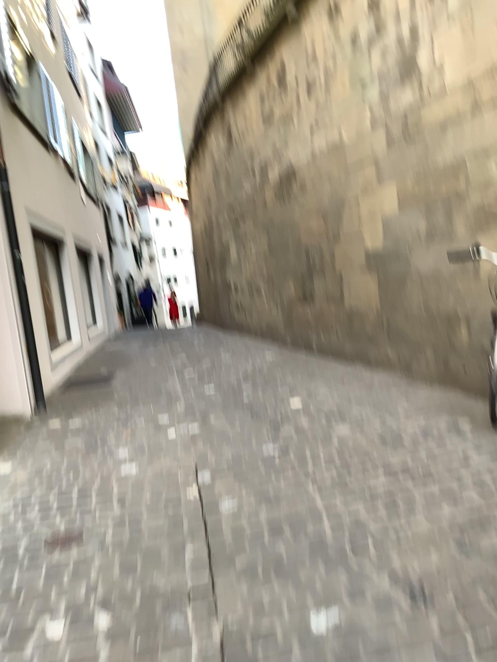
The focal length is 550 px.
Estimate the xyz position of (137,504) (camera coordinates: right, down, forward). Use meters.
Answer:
(-0.66, 1.08, 3.30)

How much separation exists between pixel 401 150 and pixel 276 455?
279cm

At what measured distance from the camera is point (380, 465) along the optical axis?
11.6 ft

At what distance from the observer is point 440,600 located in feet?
6.78

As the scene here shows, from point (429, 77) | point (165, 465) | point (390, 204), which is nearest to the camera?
point (165, 465)

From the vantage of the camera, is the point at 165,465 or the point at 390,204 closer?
the point at 165,465

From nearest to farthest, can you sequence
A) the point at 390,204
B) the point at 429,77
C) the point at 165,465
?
1. the point at 165,465
2. the point at 429,77
3. the point at 390,204

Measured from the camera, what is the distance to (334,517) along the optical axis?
289cm

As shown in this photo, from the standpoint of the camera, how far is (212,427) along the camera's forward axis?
15.8ft

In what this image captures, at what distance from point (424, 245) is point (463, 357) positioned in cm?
96

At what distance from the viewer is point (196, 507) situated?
3211 millimetres

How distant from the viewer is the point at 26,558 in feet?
8.77

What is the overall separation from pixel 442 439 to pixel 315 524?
4.77 ft

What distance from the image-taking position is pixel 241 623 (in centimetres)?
207

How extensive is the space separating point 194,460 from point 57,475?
966mm

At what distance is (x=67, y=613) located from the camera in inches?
86.8

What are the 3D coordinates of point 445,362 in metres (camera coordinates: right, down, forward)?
(1.60, 0.31, 4.45)

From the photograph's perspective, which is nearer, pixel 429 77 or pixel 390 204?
pixel 429 77

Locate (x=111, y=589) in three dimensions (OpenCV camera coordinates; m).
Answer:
(-0.59, 1.15, 2.37)

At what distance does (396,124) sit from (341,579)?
3863 millimetres

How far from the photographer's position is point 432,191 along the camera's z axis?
4.38m

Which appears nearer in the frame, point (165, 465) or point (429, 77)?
point (165, 465)

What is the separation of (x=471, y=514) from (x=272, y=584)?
1.10m
